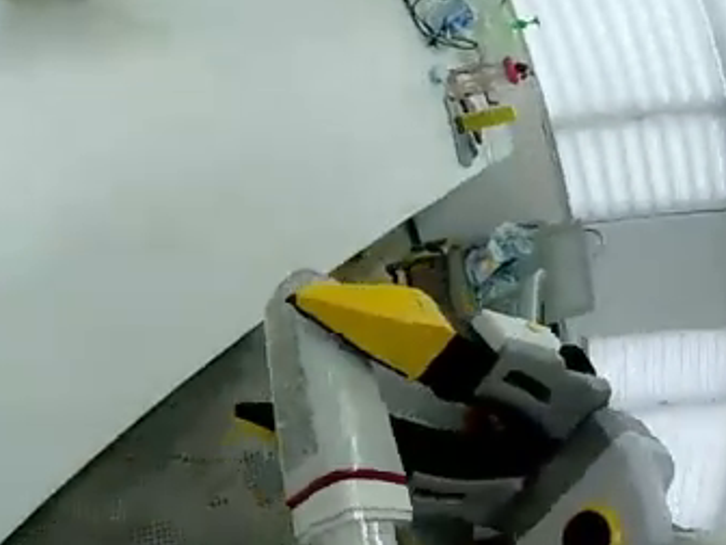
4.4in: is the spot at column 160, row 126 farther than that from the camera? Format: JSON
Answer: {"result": true}
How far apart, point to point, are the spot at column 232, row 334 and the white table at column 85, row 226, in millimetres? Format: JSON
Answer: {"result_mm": 127}
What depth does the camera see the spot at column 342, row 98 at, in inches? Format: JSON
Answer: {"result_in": 20.3}
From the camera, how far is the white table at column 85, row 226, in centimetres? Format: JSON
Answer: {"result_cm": 22.0}
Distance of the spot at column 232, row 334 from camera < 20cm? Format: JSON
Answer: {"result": false}
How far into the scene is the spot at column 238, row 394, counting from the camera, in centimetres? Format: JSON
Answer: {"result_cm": 29.1}
